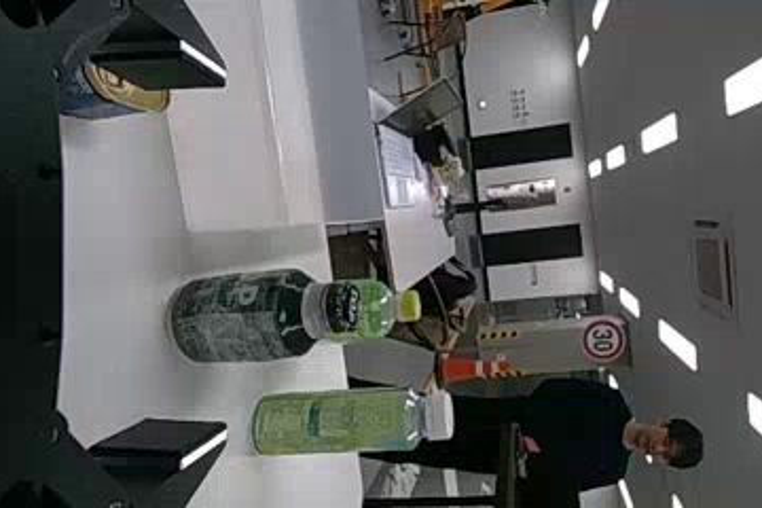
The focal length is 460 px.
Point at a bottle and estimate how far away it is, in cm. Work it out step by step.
Position in the image: (375, 418)
Edges: (252, 424), (451, 417)
Size in the image = sqrt((451 - 252)^2 + (424 - 417)^2) = 199 px
True size: about 18.4 cm
Distance = focal length * true size / size in the image = 460 * 18.4 / 199 = 42.5 cm
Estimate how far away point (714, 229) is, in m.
4.029
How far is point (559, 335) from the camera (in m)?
8.356
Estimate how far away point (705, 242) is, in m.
4.220
